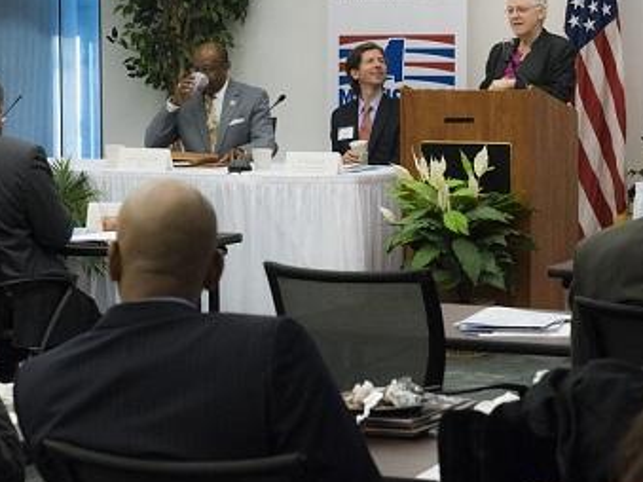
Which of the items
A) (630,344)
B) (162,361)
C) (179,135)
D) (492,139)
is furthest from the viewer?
(179,135)

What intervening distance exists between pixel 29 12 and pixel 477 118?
451cm

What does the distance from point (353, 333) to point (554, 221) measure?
13.7 feet

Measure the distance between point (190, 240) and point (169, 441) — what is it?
38 centimetres

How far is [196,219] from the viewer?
289cm

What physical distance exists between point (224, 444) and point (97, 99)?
32.4 feet

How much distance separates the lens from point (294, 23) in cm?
1161

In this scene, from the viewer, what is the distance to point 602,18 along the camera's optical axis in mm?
10389

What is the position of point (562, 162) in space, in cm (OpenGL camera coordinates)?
(114, 37, -864)

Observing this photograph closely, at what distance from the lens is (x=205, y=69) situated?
968cm

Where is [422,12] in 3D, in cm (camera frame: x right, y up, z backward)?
(60, 137, -1093)

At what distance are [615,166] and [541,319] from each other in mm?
5931

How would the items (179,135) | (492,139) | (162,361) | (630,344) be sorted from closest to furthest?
(162,361) → (630,344) → (492,139) → (179,135)

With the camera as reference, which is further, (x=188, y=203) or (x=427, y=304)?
(x=427, y=304)

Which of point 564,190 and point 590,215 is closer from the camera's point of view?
point 564,190

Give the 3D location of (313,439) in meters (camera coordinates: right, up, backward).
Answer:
(-0.01, -0.29, -2.61)

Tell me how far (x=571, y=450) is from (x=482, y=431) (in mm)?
178

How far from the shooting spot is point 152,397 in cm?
266

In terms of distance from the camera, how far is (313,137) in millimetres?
11587

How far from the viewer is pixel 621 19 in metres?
10.7

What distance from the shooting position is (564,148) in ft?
28.5

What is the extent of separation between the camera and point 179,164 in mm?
8775

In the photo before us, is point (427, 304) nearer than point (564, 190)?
Yes
